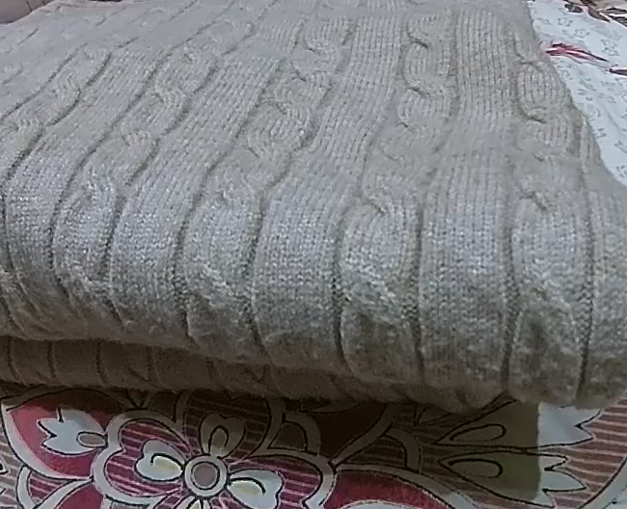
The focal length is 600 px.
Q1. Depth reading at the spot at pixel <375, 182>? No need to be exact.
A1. 10 centimetres.

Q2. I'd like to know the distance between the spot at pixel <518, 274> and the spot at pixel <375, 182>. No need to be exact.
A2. 3 centimetres.

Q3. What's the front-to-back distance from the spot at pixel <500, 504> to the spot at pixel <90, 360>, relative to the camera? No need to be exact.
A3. 2 centimetres.

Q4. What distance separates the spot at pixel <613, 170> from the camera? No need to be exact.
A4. 16 centimetres.

